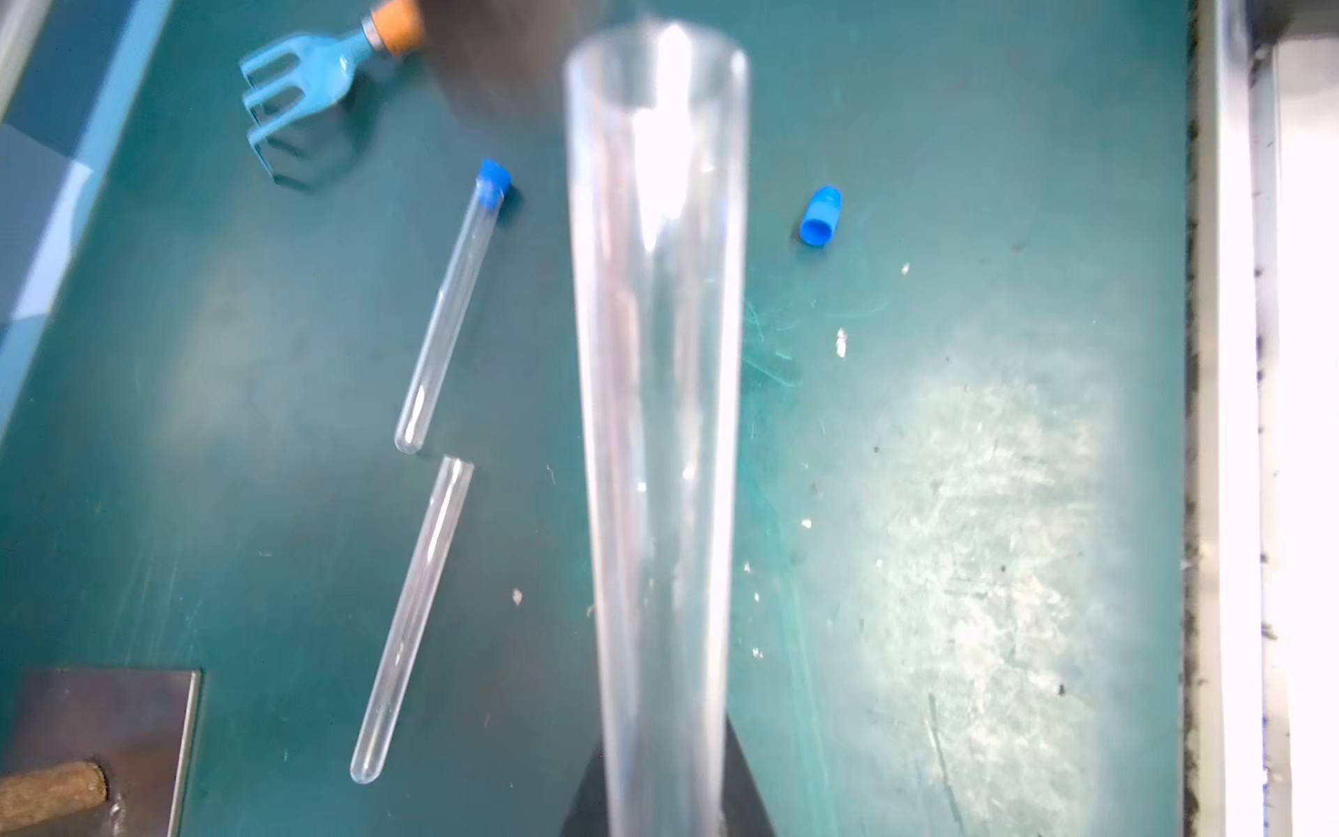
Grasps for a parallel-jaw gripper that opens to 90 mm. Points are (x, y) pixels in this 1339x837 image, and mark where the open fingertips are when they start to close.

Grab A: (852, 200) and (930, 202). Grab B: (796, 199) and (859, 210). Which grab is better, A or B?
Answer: B

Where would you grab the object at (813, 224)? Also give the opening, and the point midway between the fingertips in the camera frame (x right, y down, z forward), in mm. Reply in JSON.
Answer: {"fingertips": [[782, 211], [861, 225]], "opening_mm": 37, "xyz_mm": [76, -104, 220]}

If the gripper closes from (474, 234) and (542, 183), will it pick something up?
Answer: No

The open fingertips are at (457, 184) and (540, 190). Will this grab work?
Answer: Yes

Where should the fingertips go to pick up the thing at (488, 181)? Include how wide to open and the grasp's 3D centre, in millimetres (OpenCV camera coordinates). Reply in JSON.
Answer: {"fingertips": [[470, 186], [524, 190]], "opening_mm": 36, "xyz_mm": [-94, -143, 268]}

